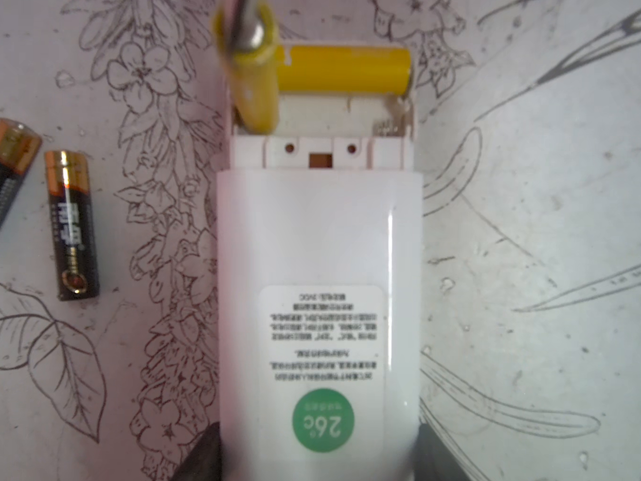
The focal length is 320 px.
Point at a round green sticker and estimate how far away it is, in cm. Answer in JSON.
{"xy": [322, 415], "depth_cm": 7.9}
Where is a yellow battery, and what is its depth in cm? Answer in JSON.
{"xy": [313, 68], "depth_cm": 7.9}
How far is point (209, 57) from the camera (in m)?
0.100
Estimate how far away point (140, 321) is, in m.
0.106
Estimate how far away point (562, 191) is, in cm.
9.1
